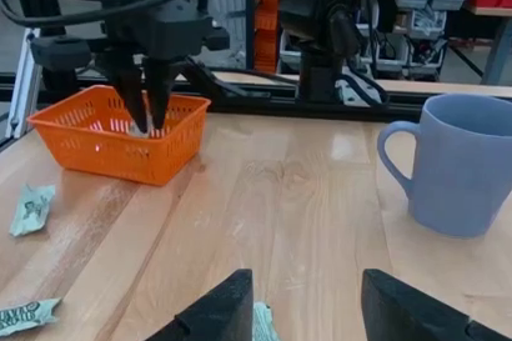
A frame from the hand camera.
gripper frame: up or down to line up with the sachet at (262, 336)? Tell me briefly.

Go down.

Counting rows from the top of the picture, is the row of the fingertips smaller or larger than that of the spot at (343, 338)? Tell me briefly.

The row number is smaller for the fingertips.

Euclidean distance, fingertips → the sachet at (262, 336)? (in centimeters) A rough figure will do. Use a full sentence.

Measured at the fingertips, my distance to the sachet at (262, 336) is 16 centimeters.

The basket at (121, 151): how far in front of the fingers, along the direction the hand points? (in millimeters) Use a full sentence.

Counting only the direction the gripper points, the basket at (121, 151) is ahead of the jaw tips by 278 millimeters.

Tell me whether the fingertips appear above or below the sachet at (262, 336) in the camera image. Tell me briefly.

The fingertips appear above the sachet at (262, 336) in the camera image.

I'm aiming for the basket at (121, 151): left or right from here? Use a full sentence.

With respect to the fingers, the basket at (121, 151) is located on the left.

